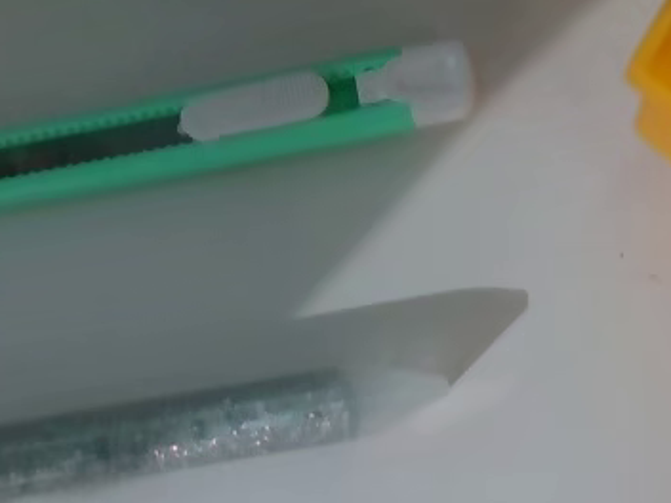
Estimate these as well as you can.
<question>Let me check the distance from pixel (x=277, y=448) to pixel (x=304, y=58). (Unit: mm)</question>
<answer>79 mm</answer>
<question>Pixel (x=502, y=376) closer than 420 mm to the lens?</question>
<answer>Yes</answer>
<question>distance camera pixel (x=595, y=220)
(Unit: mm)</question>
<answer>220 mm</answer>
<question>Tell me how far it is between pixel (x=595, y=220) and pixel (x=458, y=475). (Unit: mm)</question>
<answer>55 mm</answer>
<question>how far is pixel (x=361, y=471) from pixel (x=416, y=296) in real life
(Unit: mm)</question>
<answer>35 mm</answer>
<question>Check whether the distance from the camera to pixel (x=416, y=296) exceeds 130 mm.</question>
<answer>Yes</answer>
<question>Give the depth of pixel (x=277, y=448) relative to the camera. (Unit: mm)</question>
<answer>210 mm</answer>
